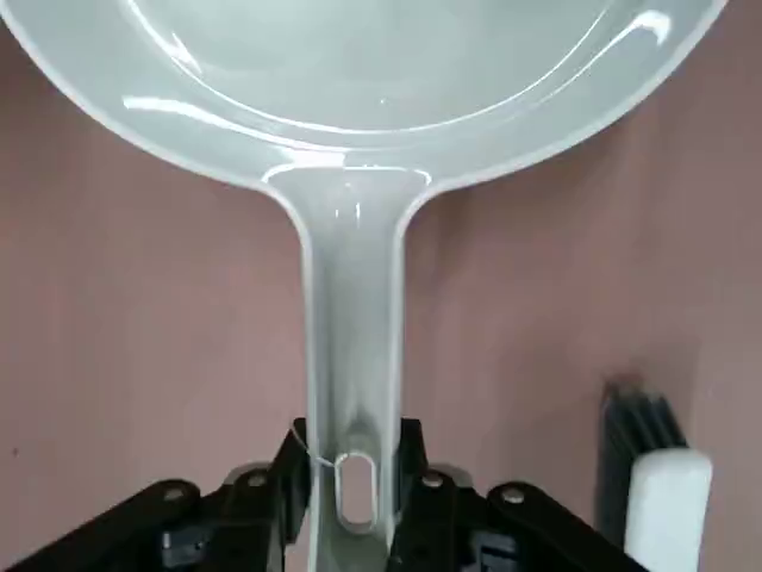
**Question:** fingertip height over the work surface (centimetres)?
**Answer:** 11.7 centimetres

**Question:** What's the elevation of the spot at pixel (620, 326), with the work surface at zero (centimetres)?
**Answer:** 0.0 centimetres

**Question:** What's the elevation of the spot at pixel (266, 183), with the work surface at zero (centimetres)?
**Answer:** 10.6 centimetres

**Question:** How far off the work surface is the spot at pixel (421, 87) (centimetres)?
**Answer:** 6.4 centimetres

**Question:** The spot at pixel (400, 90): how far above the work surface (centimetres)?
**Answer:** 6.4 centimetres

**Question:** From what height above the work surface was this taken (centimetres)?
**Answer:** 24.5 centimetres

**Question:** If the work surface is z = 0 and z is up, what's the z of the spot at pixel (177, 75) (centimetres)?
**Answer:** 7.2 centimetres

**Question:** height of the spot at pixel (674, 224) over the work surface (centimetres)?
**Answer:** 0.0 centimetres

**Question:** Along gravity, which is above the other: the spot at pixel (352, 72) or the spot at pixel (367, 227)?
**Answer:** The spot at pixel (367, 227)

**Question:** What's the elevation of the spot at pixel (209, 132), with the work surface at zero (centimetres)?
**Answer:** 8.7 centimetres

